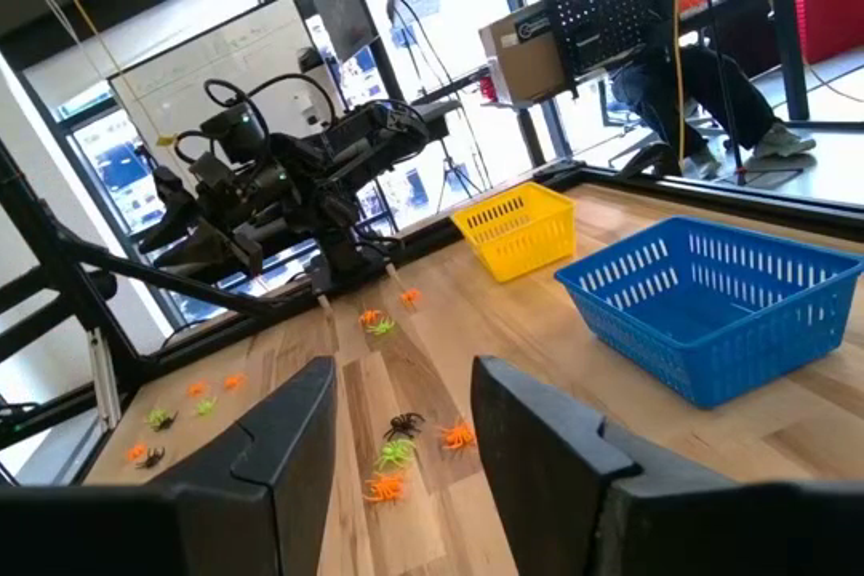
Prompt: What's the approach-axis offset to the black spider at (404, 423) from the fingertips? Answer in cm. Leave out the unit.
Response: 26.1

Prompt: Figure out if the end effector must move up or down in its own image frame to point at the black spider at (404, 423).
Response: down

